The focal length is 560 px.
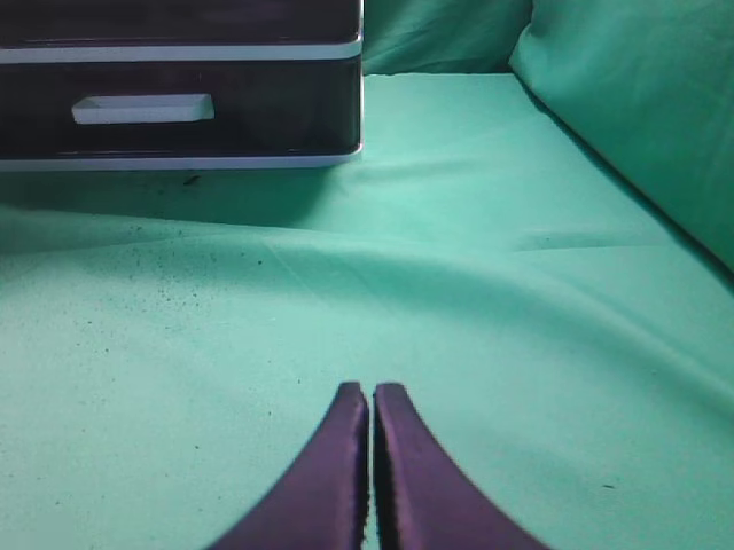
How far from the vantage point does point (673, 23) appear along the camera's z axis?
1.254 feet

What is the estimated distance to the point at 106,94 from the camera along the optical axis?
43.9 centimetres

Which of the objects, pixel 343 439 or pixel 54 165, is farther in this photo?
pixel 54 165

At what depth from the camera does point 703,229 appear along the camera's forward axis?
0.370 metres

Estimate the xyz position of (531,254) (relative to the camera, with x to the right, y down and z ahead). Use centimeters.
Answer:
(10.7, 0.0, 37.3)

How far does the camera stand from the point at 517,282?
0.342 m

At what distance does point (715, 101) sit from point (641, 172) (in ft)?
0.275

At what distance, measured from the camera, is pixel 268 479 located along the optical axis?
9.80 inches

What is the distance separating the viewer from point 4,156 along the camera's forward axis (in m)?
0.472

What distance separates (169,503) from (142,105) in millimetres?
301

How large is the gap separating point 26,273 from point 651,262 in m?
0.402

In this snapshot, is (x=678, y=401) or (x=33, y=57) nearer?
(x=678, y=401)

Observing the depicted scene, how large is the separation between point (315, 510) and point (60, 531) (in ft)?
0.713

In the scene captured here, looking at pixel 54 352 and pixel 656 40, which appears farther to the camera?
pixel 656 40

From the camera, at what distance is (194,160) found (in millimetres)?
472

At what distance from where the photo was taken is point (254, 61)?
428 mm

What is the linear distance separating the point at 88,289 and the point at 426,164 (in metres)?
0.276

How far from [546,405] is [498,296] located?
75mm

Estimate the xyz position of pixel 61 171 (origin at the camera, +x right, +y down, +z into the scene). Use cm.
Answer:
(-26.0, -7.0, 47.9)

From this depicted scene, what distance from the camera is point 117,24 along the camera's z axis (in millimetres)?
409

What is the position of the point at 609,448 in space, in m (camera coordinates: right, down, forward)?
(0.110, 0.089, 0.259)

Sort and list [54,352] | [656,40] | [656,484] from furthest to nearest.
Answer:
1. [656,40]
2. [54,352]
3. [656,484]

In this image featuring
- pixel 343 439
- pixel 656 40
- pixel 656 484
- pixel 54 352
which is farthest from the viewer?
pixel 656 40
